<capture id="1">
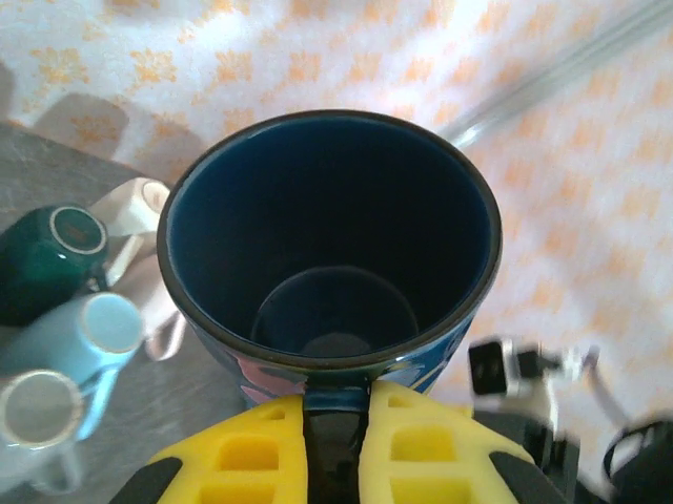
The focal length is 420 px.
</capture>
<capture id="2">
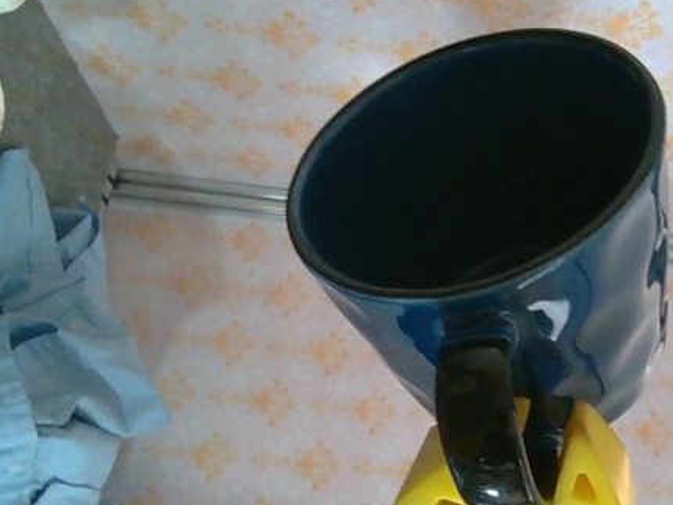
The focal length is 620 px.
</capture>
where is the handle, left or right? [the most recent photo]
right

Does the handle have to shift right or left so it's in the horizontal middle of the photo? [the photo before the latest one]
right

